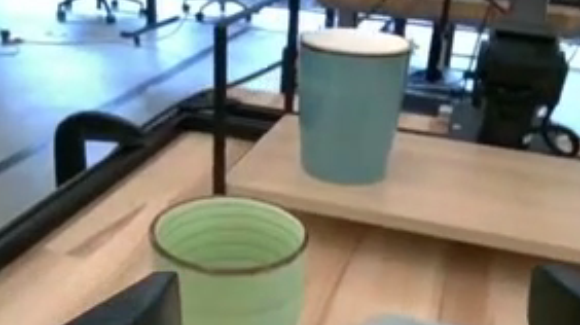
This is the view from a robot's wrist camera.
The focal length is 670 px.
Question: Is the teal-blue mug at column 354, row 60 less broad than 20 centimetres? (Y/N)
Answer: Y

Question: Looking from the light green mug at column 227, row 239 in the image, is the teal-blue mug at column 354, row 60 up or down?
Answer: up

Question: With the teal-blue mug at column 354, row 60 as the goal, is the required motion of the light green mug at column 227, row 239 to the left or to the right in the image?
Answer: right

